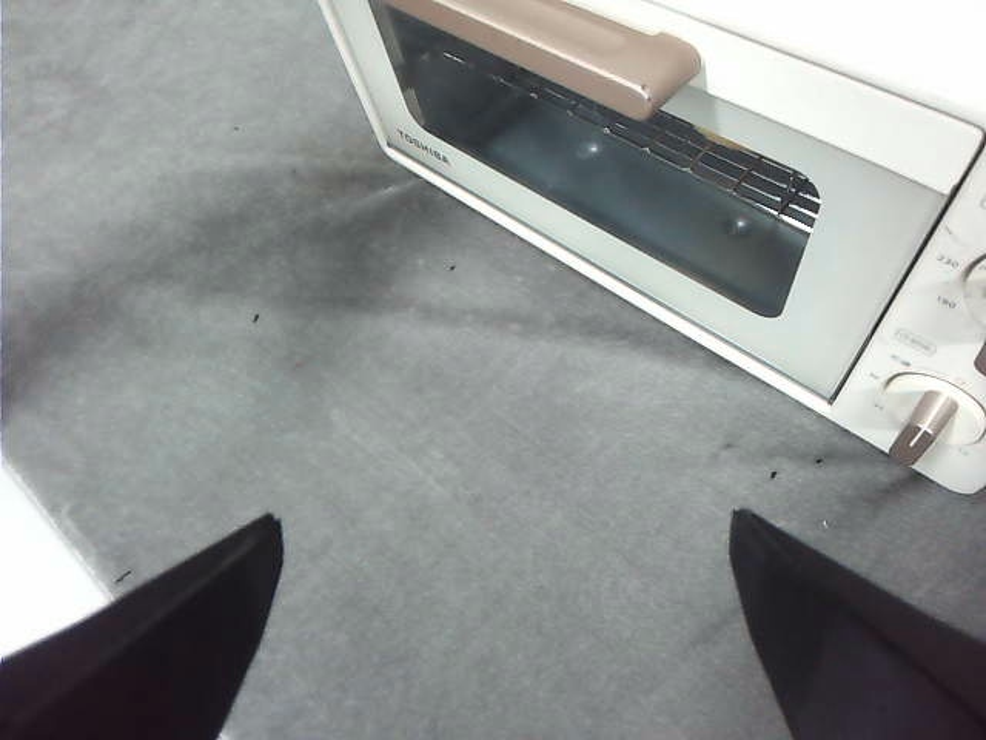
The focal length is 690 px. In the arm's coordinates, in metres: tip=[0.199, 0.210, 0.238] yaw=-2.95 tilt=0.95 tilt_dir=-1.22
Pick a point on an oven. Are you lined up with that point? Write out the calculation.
Oven: pixel (734, 230)
Spot straight below the gripper: (604, 696)
Offset right in the image ≈ 0.089 m
Offset up in the image ≈ 0.231 m
Image right, in the arm's axes = (cos(yaw), sin(yaw)) = (cos(-2.95), sin(-2.95)) = (-0.982, -0.190)
Image up, in the arm's axes = (-sin(yaw), cos(yaw)) = (0.190, -0.982)
Move = offset right · image right + offset up · image up = 0.089 · (-0.982, -0.190) + 0.231 · (0.190, -0.982) = (-0.044, -0.244) m
Goal = tip + move = (0.199, 0.210) + (-0.044, -0.244) = (0.155, -0.034) m
Distance to move = √((-0.044)² + (-0.244)²) = 0.248 m
Lined up (within 0.02 m)? 0.248 ≥ 0.02, so no
